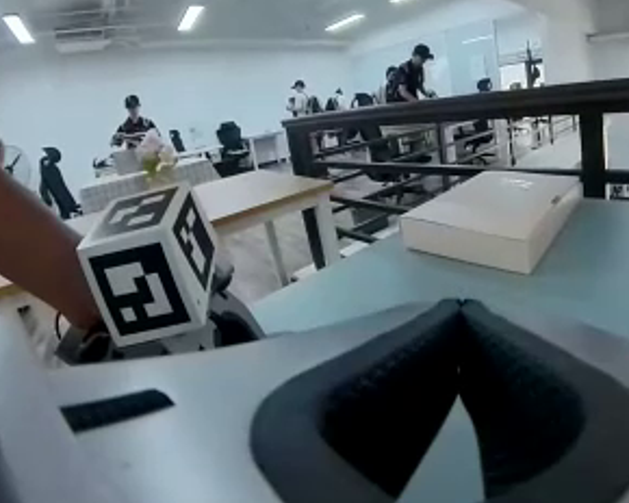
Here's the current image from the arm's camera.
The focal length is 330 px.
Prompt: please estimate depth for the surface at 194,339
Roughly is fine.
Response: 25 cm

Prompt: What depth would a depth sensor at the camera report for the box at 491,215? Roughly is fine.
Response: 47 cm

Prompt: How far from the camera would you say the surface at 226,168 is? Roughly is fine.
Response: 639 cm

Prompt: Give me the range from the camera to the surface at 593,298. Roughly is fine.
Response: 30 cm

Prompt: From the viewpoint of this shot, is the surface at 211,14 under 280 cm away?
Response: no

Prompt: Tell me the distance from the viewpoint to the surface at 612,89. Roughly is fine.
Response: 42 cm

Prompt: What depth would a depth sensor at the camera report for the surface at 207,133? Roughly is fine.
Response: 625 cm

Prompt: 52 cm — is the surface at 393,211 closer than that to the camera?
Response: no

